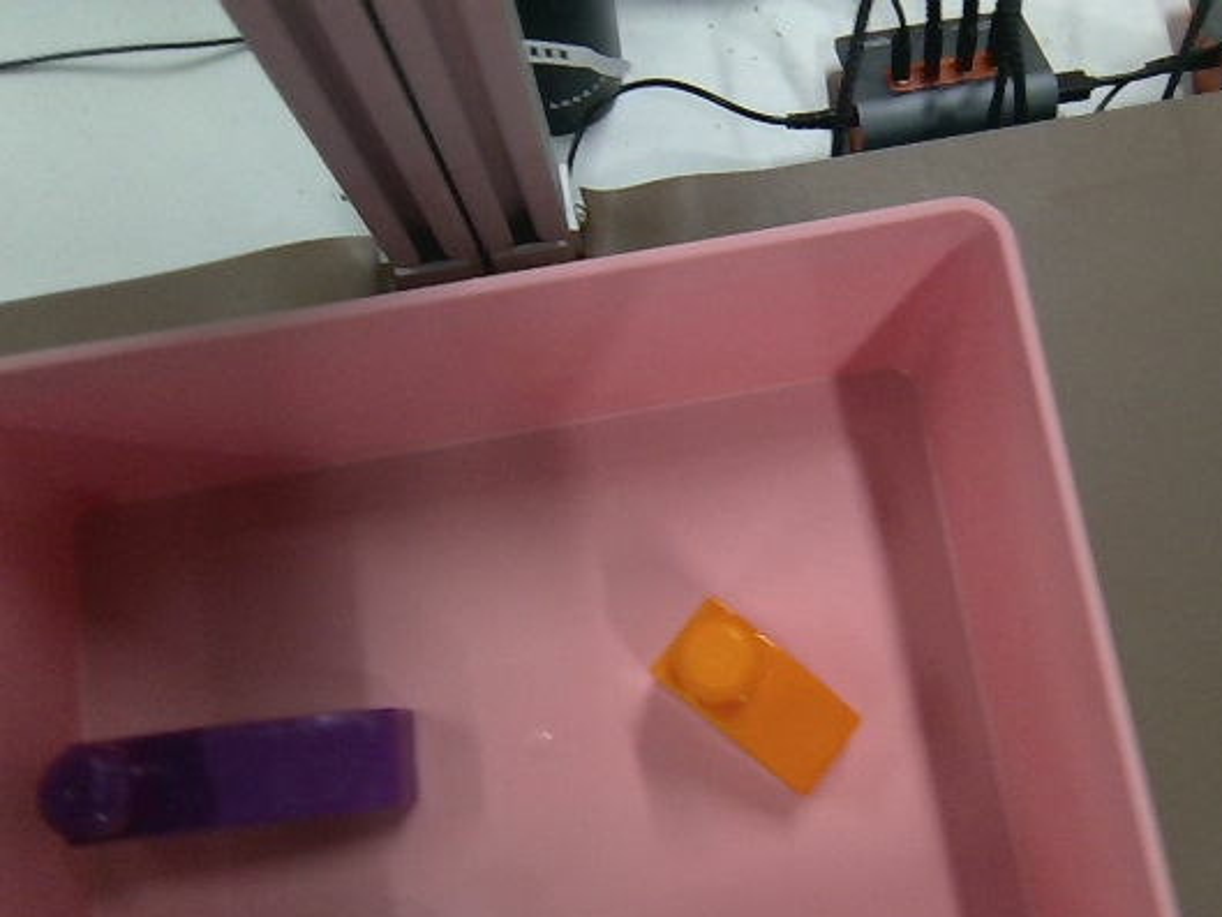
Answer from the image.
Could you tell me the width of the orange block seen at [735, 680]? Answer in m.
0.030m.
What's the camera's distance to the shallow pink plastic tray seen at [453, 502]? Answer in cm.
37.9cm.
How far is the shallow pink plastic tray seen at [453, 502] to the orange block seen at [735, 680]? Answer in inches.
5.2in.
